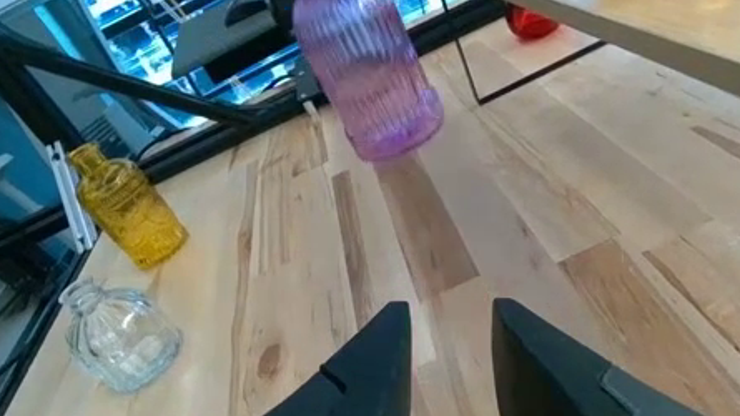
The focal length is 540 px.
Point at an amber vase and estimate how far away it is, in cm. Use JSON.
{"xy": [118, 197], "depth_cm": 51.7}
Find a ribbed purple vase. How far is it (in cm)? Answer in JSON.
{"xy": [355, 44], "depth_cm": 30.8}
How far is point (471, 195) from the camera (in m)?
0.425
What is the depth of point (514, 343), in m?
0.086
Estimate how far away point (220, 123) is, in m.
0.758
